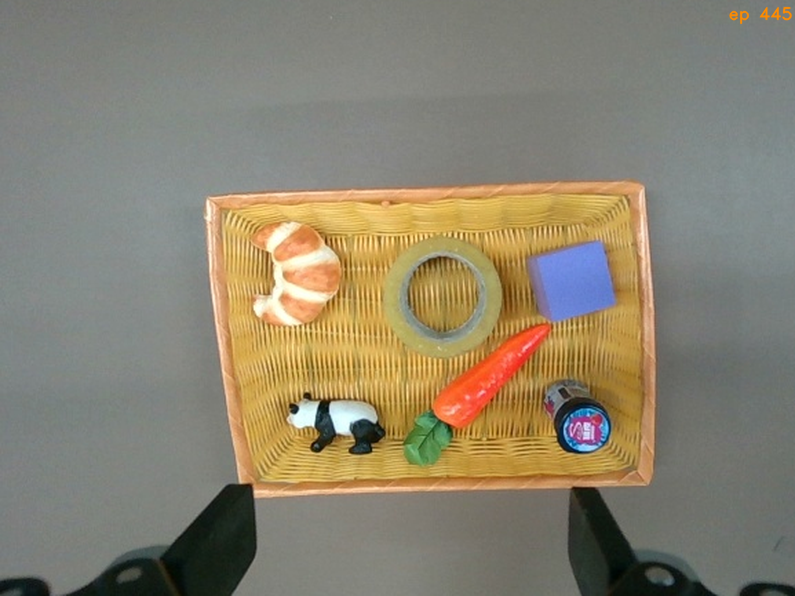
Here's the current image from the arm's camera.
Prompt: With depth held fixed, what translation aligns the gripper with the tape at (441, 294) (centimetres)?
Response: 1 cm right, 5 cm up

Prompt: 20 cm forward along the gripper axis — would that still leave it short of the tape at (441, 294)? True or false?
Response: true

